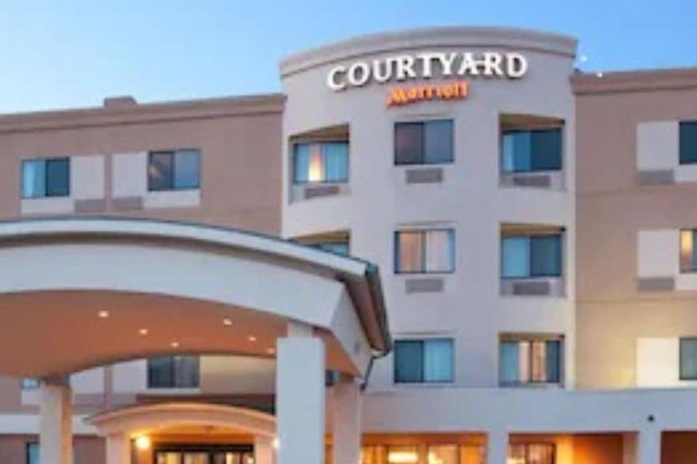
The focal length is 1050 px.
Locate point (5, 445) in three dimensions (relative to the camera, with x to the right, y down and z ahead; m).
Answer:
(-11.66, 7.28, 34.76)

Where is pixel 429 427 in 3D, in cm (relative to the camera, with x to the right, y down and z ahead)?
(230, 560, 3028)

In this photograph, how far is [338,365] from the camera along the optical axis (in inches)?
906

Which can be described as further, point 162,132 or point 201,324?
point 162,132

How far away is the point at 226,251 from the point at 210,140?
17.9m

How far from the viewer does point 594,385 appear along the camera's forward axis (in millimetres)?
32484

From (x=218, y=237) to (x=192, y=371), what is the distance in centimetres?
1788

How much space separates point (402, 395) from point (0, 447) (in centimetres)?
1430

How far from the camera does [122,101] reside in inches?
1435

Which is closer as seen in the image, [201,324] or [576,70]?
[201,324]

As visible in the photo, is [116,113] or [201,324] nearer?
[201,324]

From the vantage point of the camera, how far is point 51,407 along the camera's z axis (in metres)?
28.3

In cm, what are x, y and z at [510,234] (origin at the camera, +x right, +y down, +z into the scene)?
(495, 9, 3281)

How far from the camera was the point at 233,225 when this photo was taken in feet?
111

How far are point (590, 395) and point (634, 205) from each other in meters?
6.21

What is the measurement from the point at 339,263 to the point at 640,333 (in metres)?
18.5

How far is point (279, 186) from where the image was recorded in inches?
1331

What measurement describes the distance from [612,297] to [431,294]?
5.53m

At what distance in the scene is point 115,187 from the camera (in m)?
34.8

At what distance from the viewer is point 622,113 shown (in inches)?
1292

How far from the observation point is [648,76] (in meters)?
32.7
